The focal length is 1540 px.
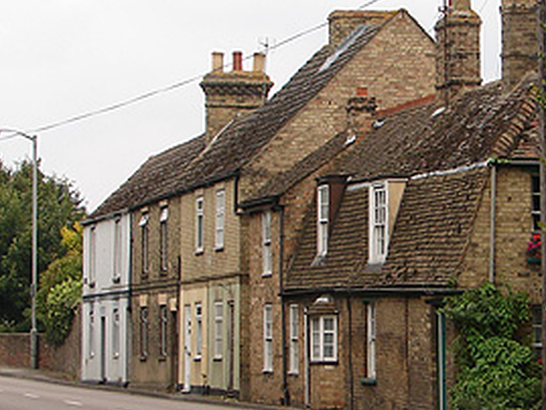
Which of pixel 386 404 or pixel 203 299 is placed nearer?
pixel 386 404

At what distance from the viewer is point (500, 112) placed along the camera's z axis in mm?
35394

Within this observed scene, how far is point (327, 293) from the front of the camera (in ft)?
130

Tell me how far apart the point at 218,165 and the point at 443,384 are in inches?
758

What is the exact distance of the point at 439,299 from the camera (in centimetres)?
3342

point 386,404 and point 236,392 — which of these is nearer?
point 386,404

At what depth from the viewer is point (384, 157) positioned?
4044 centimetres

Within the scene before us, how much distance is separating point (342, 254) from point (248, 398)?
754 centimetres

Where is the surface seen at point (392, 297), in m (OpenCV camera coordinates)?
(2.80, 2.16, 35.85)

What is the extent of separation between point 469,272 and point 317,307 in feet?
23.9

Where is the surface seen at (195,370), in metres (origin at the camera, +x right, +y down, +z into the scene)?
(-2.54, 5.49, 51.43)

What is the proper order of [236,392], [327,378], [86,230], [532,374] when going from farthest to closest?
[86,230]
[236,392]
[327,378]
[532,374]

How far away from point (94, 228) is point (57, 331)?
640cm

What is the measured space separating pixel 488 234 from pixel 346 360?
694 cm

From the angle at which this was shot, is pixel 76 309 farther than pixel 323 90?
Yes

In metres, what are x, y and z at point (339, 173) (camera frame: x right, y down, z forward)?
(1.82, -0.86, 41.83)

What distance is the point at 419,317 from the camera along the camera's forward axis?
34.5 meters

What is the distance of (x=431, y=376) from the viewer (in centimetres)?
3377

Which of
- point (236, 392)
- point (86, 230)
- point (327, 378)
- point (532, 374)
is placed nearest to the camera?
point (532, 374)

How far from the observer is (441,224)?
34.6 m

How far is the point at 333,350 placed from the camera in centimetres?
3926

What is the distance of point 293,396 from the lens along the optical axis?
4223 cm

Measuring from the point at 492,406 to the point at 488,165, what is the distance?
5.51 m
